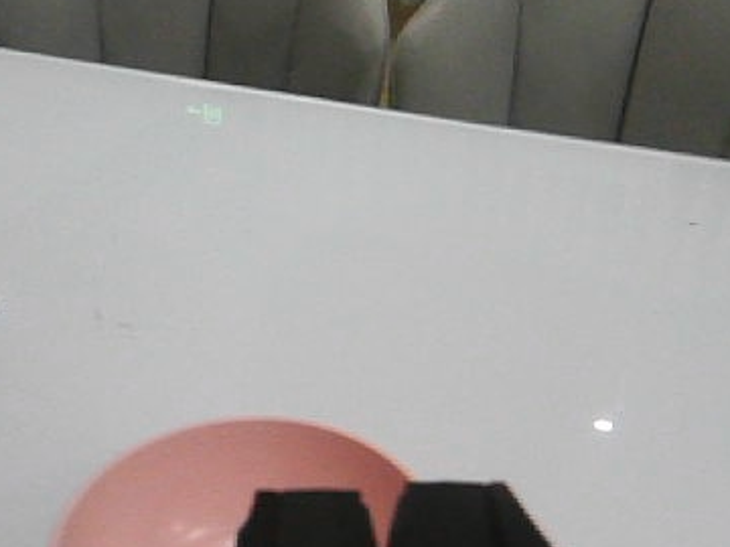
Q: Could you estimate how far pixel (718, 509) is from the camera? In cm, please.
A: 46.1 centimeters
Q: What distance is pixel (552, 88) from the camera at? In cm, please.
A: 111.7 centimeters
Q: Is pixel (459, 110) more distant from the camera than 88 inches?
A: no
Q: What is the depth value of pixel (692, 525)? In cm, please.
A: 45.0 centimeters
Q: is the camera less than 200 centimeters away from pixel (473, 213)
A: yes
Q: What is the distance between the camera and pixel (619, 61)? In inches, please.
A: 43.6 inches
